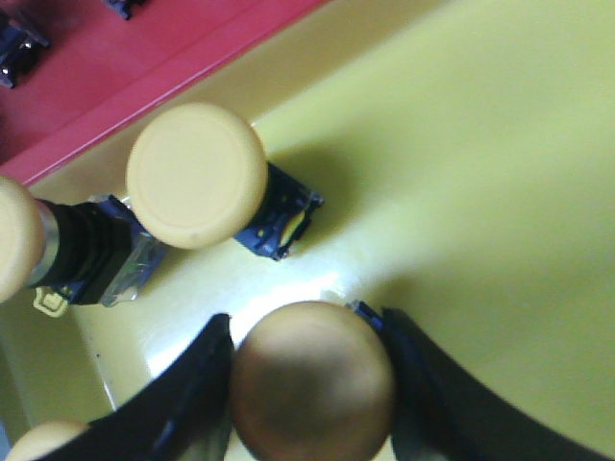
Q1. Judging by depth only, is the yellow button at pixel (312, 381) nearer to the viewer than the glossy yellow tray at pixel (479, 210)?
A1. yes

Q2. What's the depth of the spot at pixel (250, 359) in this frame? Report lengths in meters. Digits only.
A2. 0.097

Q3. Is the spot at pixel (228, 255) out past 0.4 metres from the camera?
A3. no

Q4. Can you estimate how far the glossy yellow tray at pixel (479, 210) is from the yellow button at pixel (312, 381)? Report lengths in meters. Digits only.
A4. 0.113

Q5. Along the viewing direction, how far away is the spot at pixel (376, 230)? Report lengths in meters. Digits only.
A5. 0.188

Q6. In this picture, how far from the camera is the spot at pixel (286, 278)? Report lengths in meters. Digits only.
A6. 0.193

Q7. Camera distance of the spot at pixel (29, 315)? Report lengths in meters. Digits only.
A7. 0.195

